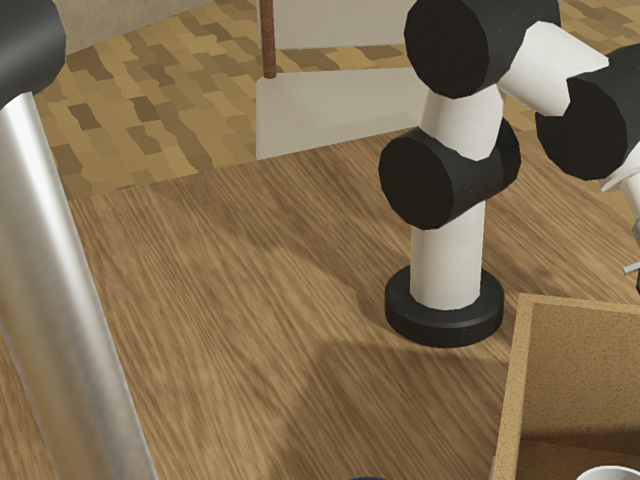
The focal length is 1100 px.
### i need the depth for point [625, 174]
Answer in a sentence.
Along the camera's viewing axis, point [625, 174] is 1.04 m out.

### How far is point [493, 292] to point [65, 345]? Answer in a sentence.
distance from point [493, 292] to point [65, 345] is roughly 0.79 m

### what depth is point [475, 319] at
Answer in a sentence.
The distance between the lens and point [475, 319] is 1.21 m.

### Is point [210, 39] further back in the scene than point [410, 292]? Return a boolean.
True

